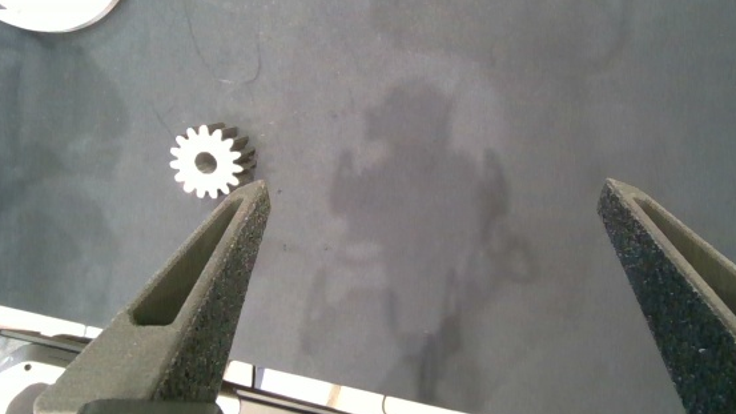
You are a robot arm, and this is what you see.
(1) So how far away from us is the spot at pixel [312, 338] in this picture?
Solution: Estimated at 36.6 centimetres.
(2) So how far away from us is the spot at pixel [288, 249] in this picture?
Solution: Estimated at 34.8 centimetres.
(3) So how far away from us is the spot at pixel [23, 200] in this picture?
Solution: Estimated at 35.7 centimetres.
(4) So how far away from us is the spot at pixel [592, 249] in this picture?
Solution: Estimated at 32.7 centimetres.
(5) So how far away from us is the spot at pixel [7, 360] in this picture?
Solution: Estimated at 45.4 centimetres.
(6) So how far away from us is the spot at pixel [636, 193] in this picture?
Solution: Estimated at 11.3 centimetres.
